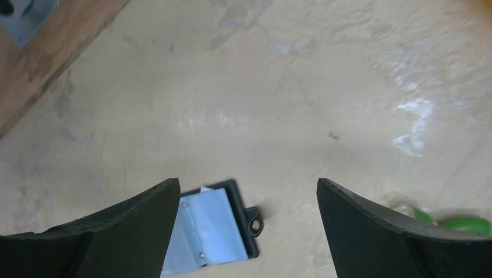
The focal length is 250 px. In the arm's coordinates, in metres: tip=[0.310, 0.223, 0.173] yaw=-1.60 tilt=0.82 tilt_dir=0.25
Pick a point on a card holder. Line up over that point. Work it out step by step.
Card holder: pixel (217, 228)
Going straight down, the gripper lands at: (286, 160)
Offset right in the image ≈ -0.084 m
Offset up in the image ≈ -0.088 m
Image right, in the arm's axes = (cos(yaw), sin(yaw)) = (cos(-1.60), sin(-1.60)) = (-0.029, -1.000)
Image up, in the arm's axes = (-sin(yaw), cos(yaw)) = (1.000, -0.029)
Move = offset right × image right + offset up × image up = -0.084 × (-0.029, -1.000) + (-0.088) × (1.000, -0.029) = (-0.086, 0.087) m
New position = tip + move = (0.310, 0.223) + (-0.086, 0.087) = (0.224, 0.310) m
Length of the move = √((-0.086)² + 0.087²) = 0.122 m
Lined up before moving (within 0.02 m)? 0.122 ≥ 0.02, so no
